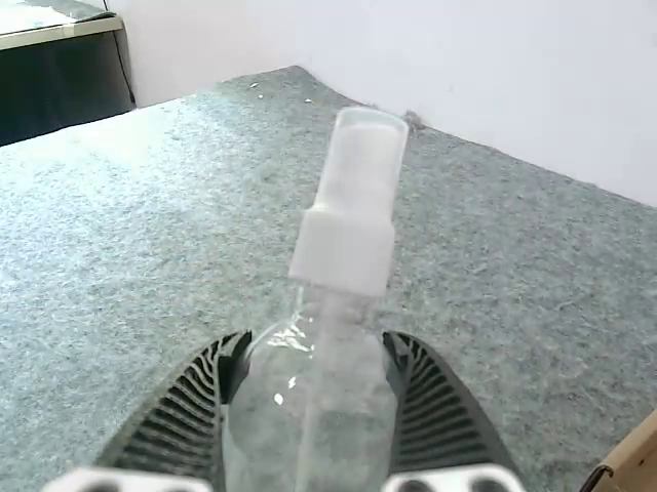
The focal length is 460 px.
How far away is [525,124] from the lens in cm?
52.7

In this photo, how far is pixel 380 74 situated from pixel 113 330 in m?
0.50

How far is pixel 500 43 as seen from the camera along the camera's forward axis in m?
0.51

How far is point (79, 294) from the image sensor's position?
0.978ft

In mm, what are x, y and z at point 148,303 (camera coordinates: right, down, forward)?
(-119, 36, 291)

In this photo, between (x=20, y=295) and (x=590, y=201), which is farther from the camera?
(x=590, y=201)

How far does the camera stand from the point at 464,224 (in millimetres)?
387

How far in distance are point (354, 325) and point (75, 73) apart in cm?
113.8

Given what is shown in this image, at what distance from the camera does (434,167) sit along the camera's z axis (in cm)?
46.7

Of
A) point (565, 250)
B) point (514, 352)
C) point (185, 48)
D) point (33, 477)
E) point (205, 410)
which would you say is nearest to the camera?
point (205, 410)

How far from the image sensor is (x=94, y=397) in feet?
0.80

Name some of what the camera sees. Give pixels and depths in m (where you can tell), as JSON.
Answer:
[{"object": "box", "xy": [631, 462]}, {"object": "bottle", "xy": [314, 401], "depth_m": 0.115}]

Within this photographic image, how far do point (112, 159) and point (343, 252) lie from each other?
0.38 metres

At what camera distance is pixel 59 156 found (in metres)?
0.43

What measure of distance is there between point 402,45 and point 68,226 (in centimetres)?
44.8

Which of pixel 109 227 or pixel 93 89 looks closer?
pixel 109 227

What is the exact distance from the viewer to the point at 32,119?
1017mm

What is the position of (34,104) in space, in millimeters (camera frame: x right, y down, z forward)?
(-657, -310, 1003)
